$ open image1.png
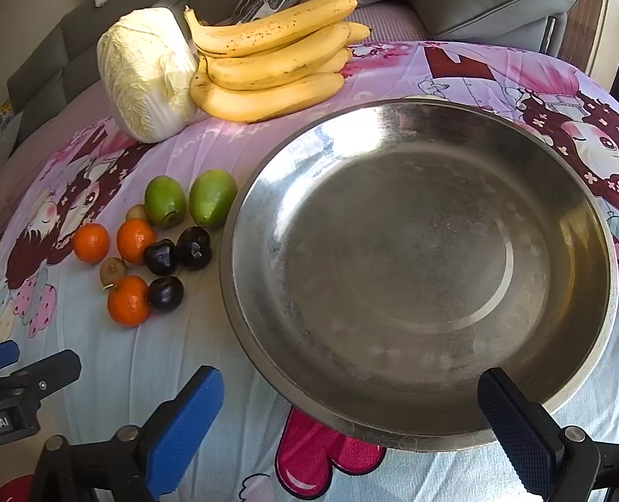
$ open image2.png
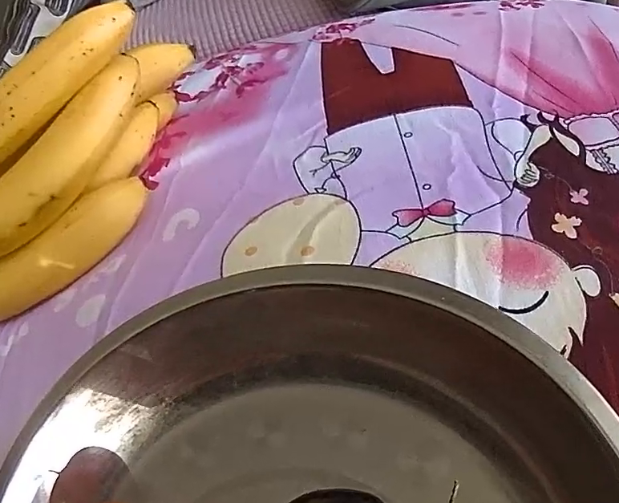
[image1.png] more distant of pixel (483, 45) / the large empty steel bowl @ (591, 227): Pixel (483, 45)
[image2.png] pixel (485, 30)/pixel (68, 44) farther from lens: Pixel (485, 30)
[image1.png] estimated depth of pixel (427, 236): 180mm
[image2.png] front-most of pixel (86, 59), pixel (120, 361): Pixel (120, 361)
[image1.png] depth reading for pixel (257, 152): 263mm
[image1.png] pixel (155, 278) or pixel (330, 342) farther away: Pixel (155, 278)
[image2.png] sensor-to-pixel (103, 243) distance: 244mm
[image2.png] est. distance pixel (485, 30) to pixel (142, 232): 256mm
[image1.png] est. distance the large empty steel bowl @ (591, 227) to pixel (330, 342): 173mm
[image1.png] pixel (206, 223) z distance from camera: 206mm
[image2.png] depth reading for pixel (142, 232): 248mm
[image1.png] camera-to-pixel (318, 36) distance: 265mm
